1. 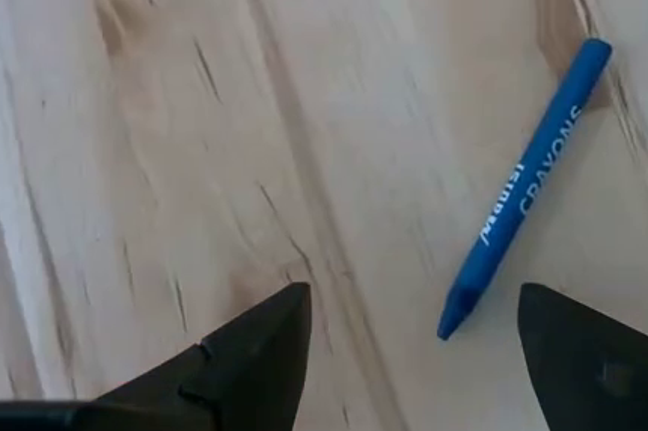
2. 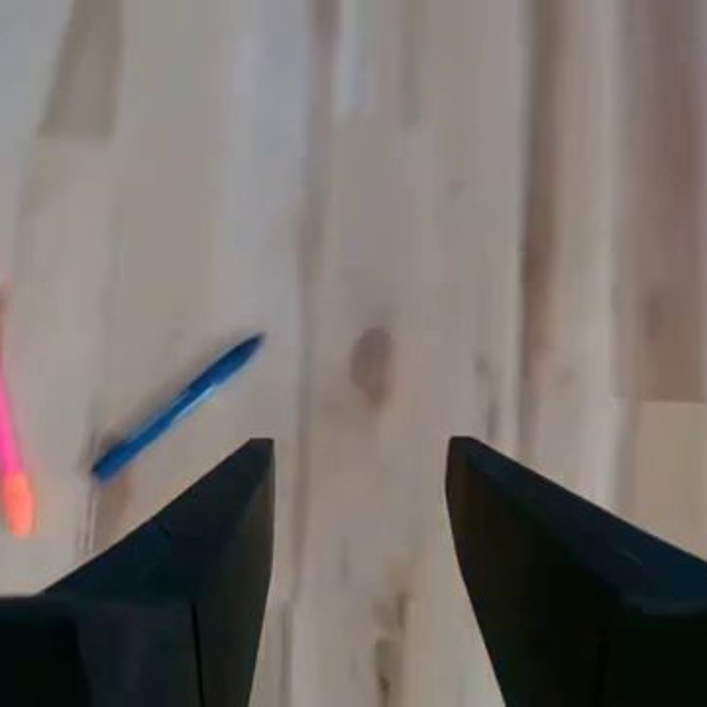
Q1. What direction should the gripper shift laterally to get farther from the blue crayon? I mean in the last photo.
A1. Right

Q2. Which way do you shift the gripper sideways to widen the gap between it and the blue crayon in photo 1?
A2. Left

